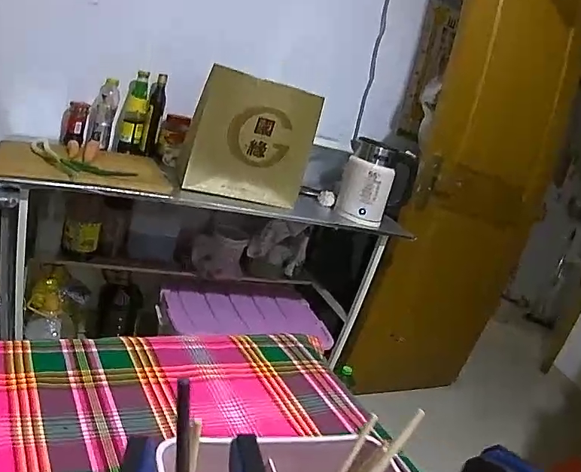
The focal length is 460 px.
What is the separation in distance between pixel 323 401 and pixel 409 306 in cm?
122.0

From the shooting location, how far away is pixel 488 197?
5.481 feet

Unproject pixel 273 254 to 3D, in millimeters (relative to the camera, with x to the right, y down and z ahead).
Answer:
(-58, 64, 1588)

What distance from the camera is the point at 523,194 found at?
1.784m

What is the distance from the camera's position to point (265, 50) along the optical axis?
147.9 centimetres

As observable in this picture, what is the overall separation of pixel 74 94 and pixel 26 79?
157 millimetres

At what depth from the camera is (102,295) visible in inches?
57.84

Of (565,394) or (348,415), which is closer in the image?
(348,415)

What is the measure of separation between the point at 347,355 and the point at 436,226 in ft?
1.835

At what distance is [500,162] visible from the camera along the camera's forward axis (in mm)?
1626

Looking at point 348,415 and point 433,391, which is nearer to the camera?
point 348,415

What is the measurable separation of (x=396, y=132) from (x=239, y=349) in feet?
4.840

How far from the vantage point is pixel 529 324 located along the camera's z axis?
11.930 feet

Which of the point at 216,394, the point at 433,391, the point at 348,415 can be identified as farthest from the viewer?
the point at 433,391

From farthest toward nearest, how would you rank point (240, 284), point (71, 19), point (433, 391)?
point (433, 391), point (240, 284), point (71, 19)

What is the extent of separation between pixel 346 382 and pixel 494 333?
80.61 inches

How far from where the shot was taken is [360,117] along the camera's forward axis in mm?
1734

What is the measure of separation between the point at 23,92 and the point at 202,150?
628 mm

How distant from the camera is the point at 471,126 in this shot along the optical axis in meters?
1.484

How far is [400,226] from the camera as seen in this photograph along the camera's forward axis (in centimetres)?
145.2

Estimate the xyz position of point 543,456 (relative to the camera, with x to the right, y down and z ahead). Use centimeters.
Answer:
(131.1, 96.5, 184.6)

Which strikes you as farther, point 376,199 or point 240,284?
point 240,284

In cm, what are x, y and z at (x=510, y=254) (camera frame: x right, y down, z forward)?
(99.5, 3.5, 191.9)
